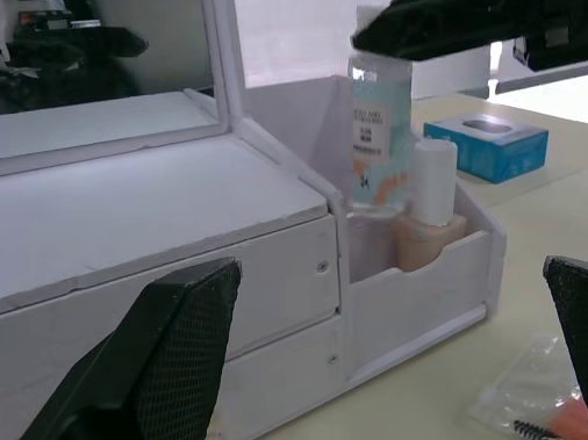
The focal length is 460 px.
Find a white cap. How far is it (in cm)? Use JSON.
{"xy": [435, 156], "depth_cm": 25.6}
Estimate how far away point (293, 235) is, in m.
0.192
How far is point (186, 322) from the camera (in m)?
0.072
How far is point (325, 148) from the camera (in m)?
0.376
